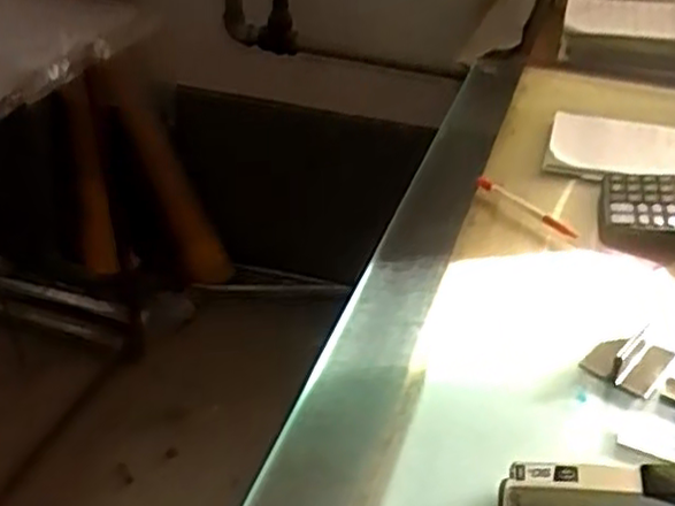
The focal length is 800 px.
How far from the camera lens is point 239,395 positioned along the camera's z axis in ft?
5.30

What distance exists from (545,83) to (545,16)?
0.873 ft

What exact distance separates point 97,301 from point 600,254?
1.28 metres

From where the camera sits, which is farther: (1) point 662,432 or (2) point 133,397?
(2) point 133,397

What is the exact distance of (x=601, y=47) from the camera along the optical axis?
1.18 m

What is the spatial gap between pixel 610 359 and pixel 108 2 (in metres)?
0.94

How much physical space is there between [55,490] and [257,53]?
2.898 ft

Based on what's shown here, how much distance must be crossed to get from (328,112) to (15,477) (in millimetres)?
916

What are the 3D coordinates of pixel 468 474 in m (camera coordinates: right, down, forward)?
(0.092, 0.155, 0.560)

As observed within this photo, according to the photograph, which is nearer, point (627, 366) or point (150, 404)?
point (627, 366)

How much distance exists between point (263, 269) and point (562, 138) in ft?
3.52

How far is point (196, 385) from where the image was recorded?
63.44 inches

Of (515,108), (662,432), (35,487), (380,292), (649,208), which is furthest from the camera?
(35,487)

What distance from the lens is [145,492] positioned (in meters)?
1.51

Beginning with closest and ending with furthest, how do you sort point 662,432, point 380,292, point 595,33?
point 662,432 < point 380,292 < point 595,33

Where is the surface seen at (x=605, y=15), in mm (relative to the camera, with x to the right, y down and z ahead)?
(409, -363, 1218)

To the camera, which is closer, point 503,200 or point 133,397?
point 503,200

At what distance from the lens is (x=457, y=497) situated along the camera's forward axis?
547 millimetres

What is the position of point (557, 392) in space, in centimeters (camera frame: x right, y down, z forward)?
(17.4, 11.1, 63.3)

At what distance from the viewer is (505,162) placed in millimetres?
972

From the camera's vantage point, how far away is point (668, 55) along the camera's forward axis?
1.16m

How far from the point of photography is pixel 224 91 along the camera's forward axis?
5.081ft

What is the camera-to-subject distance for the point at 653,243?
31.05 inches
